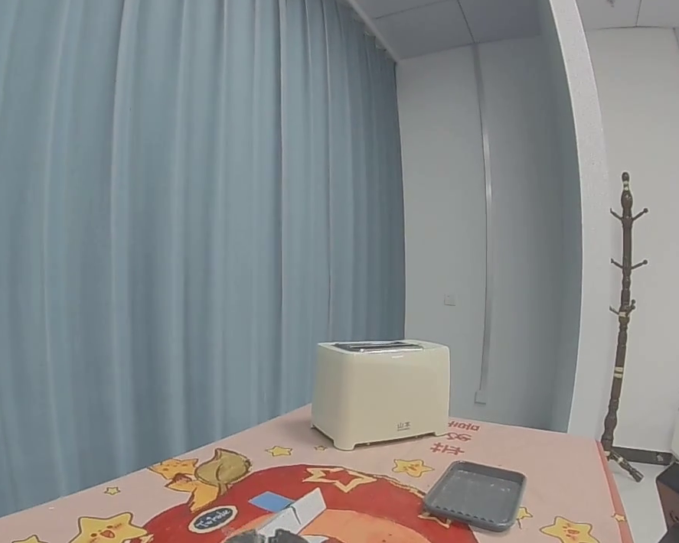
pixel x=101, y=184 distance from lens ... 3 ft
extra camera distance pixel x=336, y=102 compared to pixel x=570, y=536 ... 6 ft
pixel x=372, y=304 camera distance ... 8 ft
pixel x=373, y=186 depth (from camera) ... 8 ft
